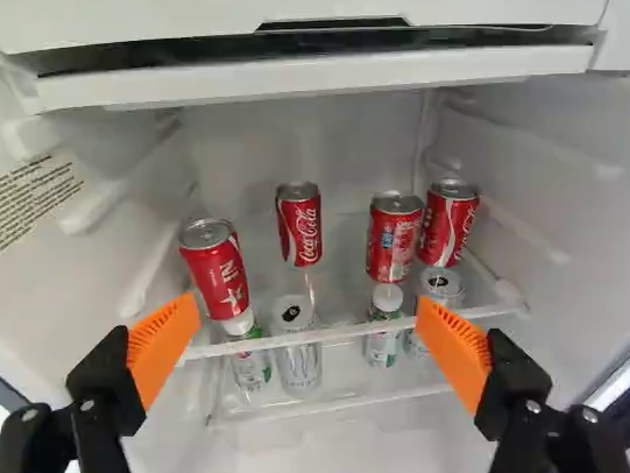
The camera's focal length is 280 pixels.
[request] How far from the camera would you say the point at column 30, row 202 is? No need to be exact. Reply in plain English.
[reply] Estimated at 6 inches.
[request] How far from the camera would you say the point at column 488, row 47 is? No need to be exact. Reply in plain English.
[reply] Estimated at 7 inches.
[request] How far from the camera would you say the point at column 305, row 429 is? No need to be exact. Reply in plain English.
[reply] Estimated at 21 inches.
